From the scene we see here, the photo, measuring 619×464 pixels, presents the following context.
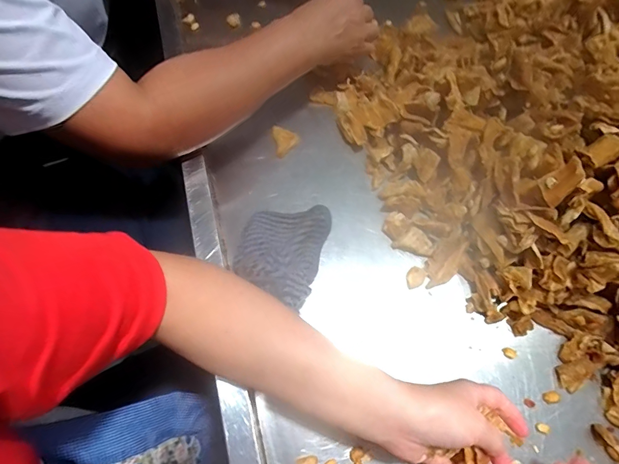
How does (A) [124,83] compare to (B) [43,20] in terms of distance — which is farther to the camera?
(A) [124,83]

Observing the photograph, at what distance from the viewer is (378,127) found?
0.473m

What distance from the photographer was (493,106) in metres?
0.451

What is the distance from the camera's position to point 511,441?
0.368 metres

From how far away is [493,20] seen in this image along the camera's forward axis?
55.2cm

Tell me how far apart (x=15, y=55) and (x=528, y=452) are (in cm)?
55.9

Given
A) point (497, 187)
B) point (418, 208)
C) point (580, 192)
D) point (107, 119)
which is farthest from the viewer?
point (418, 208)

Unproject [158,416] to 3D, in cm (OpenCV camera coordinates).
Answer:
(-17.7, 21.6, 44.7)

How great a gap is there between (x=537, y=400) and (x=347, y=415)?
225mm

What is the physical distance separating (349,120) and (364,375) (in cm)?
31.3

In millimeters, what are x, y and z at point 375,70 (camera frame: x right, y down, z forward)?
(94, -228, 540)

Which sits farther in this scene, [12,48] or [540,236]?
[540,236]

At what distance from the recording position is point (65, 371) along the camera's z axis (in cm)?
22.5

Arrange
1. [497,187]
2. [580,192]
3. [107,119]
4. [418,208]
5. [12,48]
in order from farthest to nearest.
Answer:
1. [418,208]
2. [497,187]
3. [580,192]
4. [107,119]
5. [12,48]

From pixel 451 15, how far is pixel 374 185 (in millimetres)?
338

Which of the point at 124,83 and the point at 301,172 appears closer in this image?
the point at 124,83

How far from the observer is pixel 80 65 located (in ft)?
1.020

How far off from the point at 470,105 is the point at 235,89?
27.8 centimetres

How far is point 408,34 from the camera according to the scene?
543 mm

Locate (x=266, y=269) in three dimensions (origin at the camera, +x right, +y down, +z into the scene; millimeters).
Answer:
(-41, 36, 366)

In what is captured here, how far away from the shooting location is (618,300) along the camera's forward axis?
394mm

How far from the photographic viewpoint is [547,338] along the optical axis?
1.360 ft

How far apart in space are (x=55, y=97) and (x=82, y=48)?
0.046 m
